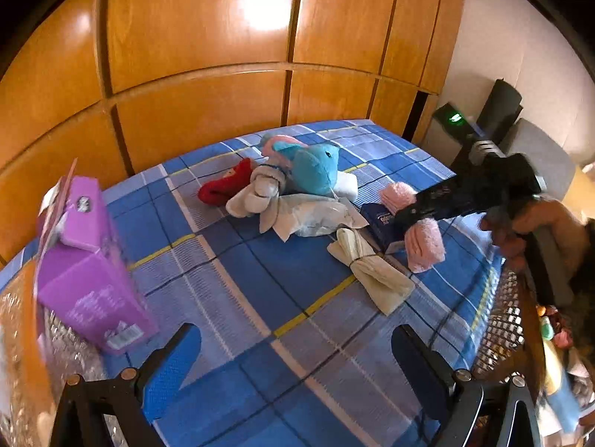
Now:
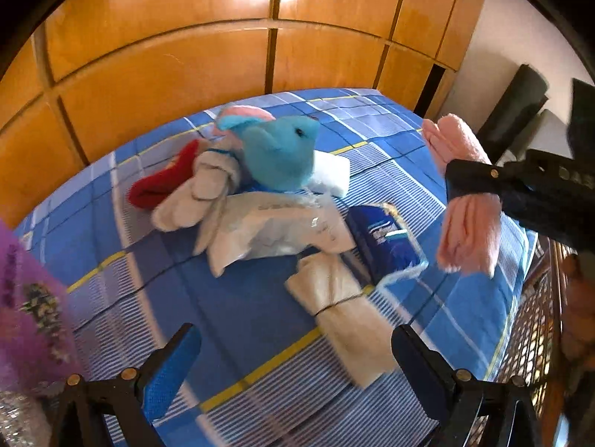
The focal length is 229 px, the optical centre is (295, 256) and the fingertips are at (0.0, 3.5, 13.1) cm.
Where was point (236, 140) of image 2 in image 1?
[283, 159]
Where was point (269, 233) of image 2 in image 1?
[315, 215]
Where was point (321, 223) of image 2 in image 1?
[345, 211]
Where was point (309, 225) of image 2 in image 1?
[338, 213]
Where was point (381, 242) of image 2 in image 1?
[386, 224]
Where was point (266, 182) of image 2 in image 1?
[306, 188]
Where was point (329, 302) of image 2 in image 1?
[358, 256]
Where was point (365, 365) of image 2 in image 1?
[386, 299]
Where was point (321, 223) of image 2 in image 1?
[346, 211]
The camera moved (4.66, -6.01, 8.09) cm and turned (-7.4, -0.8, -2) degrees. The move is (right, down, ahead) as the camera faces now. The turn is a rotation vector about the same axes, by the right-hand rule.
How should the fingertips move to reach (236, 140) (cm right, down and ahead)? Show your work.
Match in image 1: (283, 159)
Lens distortion: too large to triangulate
Estimated depth ≈ 17.7 cm
Right of the camera ≈ -5.1 cm
Down from the camera ≈ -10.1 cm
Offset = (right, down, depth) − fingertips = (-5.1, -10.1, 17.7) − (0.0, 3.5, 13.1) = (-5.1, -13.6, 4.6) cm
Between the fingers? no
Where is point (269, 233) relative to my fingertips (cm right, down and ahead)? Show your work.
Match in image 1: (315, 215)
Lens distortion: small
With the camera's turn undone = (315, 215) rotated by (7.4, 0.8, 2) degrees = (321, 184)
Shift in x = 321 − 269 = 52 px
Pixels from centre = 321 − 295 = 26 px
Depth = (focal length × move right − pixels from centre × move ahead) ÷ shift = (229 × 4.66 − 26 × 8.09) ÷ 52 = (1067.14 − 210.34) ÷ 52 = 856.8 ÷ 52 = 16.5 cm
Right of the camera = (x − centre x) × depth ÷ focal length = (269 − 295) × 16.5 ÷ 229 = -1.9 cm
Down from the camera = (y − centre y) × depth ÷ focal length = (233 − 256) × 16.5 ÷ 229 = -1.7 cm
Offset = (right, down, depth) − fingertips = (-1.9, -1.7, 16.5) − (0.0, 3.5, 13.1) = (-1.9, -5.2, 3.4) cm
Between the fingers? no
